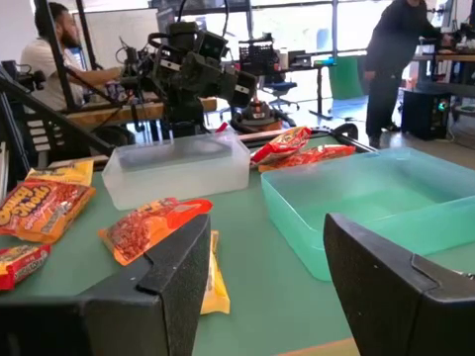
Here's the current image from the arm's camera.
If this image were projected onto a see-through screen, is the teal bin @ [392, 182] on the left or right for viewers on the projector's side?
right
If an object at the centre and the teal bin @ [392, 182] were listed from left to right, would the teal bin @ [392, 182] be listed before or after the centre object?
after
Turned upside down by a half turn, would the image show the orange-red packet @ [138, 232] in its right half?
yes
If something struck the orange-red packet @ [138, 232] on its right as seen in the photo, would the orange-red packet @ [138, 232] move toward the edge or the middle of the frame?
the edge
